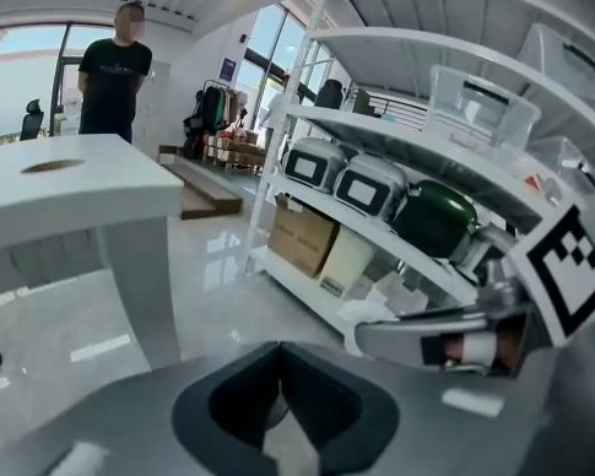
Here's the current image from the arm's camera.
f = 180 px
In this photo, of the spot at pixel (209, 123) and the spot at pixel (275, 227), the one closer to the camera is the spot at pixel (275, 227).
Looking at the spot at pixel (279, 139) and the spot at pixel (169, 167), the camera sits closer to the spot at pixel (279, 139).
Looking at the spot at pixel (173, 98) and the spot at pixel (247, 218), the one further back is the spot at pixel (173, 98).
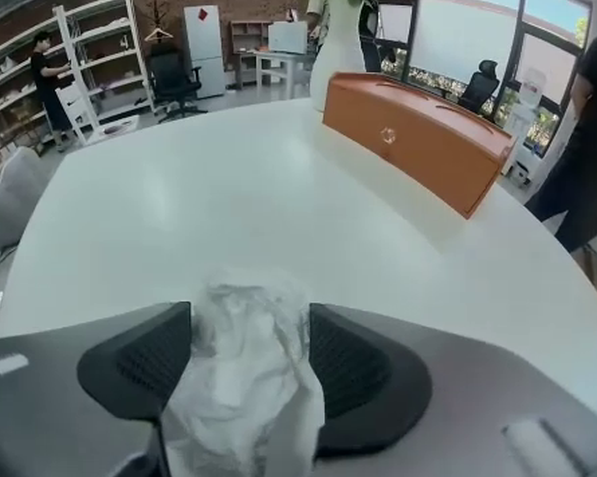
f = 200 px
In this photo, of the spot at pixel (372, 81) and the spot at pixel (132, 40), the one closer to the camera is the spot at pixel (372, 81).
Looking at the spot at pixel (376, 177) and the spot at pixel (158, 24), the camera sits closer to the spot at pixel (376, 177).
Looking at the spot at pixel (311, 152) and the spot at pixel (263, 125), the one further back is the spot at pixel (263, 125).
